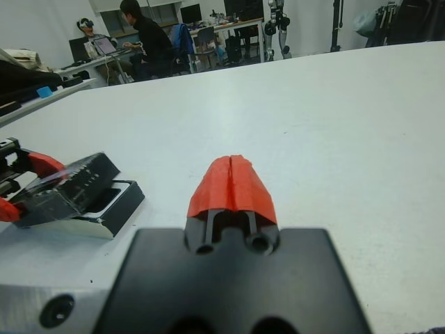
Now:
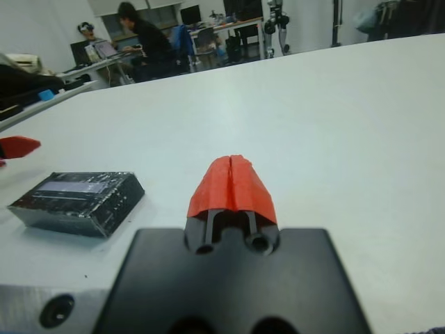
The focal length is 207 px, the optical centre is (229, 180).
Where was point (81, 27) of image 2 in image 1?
[80, 23]
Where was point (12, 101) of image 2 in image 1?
[9, 97]
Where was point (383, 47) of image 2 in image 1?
[383, 53]
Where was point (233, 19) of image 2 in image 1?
[233, 19]
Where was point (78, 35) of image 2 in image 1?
[77, 32]
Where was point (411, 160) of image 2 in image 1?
[412, 169]
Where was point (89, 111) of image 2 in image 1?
[88, 110]
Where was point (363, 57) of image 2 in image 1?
[363, 62]
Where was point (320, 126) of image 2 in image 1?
[321, 132]
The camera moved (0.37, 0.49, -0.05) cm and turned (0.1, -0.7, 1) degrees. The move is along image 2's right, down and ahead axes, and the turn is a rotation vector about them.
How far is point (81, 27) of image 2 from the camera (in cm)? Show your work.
Match in image 1: (80, 23)
Lens distortion: small
Corrected for the turn = (80, 23) rotated by (-0.1, 0.7, -1) degrees = (81, 28)
Shift in y = 28 - 27 = 1 px, too small to triangulate
Estimated depth ~ 248.9 cm
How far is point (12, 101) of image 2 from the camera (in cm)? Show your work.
Match in image 1: (9, 97)
Lens distortion: too large to triangulate
Estimated depth ~ 77.6 cm
